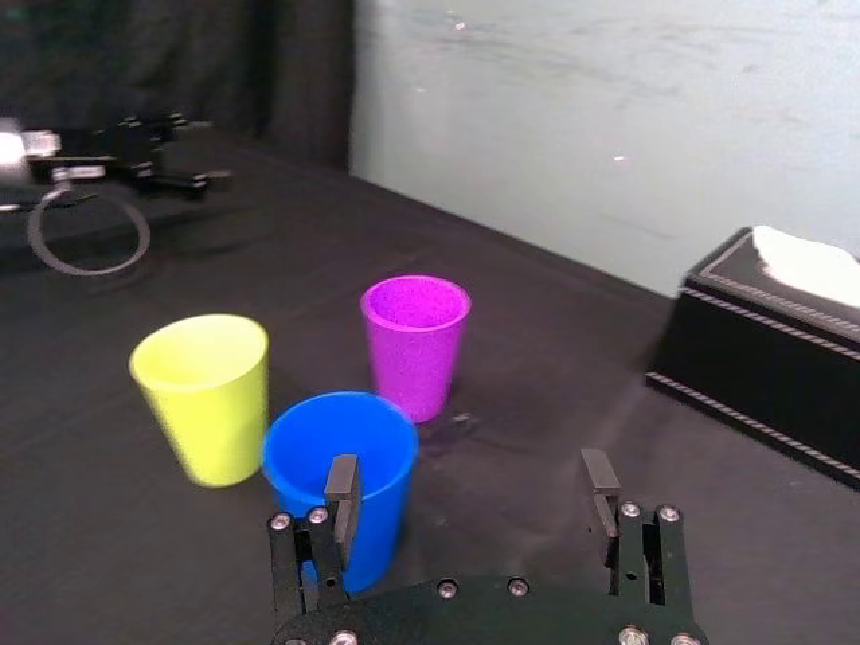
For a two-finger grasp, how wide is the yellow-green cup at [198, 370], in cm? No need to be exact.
Approximately 6 centimetres.
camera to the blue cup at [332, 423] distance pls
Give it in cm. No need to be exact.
Approximately 26 centimetres.
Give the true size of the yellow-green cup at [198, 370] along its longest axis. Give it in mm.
Approximately 94 millimetres.
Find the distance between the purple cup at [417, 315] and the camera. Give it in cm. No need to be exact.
Approximately 36 centimetres.
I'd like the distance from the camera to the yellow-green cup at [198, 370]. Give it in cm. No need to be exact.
Approximately 30 centimetres.
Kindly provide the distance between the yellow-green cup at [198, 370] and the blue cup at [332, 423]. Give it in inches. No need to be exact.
Approximately 4 inches.
